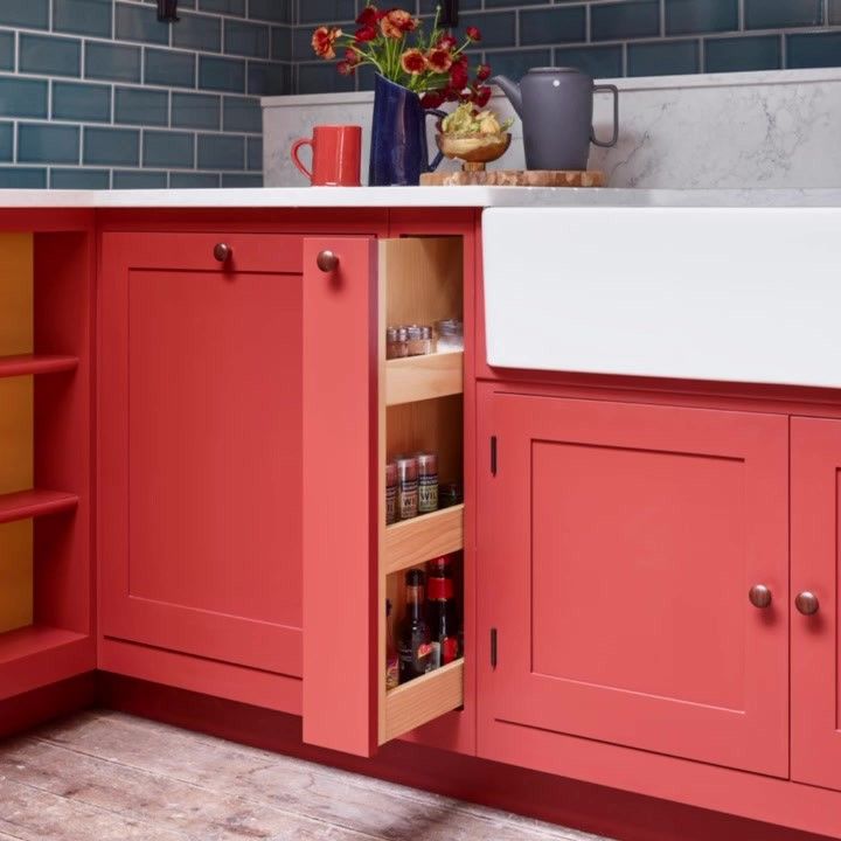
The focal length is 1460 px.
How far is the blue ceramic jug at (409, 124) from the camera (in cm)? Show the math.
Edge pixels: (382, 76), (375, 186)
True span ≈ 21.4 cm
Span in pixels = sqrt((382 - 375)^2 + (186 - 76)^2) = 110 px
Depth = focal length * true span / span in pixels = 1460 * 21.4 / 110 = 284.0 cm
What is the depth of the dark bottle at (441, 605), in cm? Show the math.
Edge pixels: (439, 557), (448, 663)
True span ≈ 17.0 cm
Span in pixels = sqrt((448 - 439)^2 + (663 - 557)^2) = 106 px
Depth = focal length * true span / span in pixels = 1460 * 17.0 / 106 = 234.2 cm
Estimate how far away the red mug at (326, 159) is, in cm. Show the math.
Edge pixels: (290, 155), (361, 155)
True span ≈ 13.5 cm
Span in pixels = 361 - 290 = 71 px
Depth = focal length * true span / span in pixels = 1460 * 13.5 / 71 = 277.6 cm
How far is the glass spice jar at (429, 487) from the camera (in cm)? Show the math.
Edge pixels: (427, 453), (428, 513)
True span ≈ 9.4 cm
Span in pixels = sqrt((428 - 427)^2 + (513 - 453)^2) = 60 px
Depth = focal length * true span / span in pixels = 1460 * 9.4 / 60 = 228.7 cm
